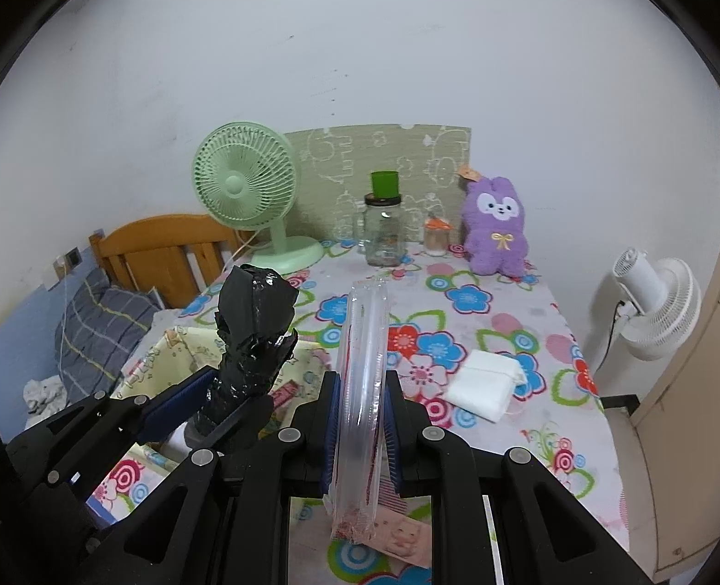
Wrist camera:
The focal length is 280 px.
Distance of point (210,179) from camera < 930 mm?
Yes

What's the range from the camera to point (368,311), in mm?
113 mm

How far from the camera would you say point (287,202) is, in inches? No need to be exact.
19 in

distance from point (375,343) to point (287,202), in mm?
443 mm

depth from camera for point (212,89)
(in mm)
526 mm

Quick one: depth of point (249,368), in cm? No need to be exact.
11 cm

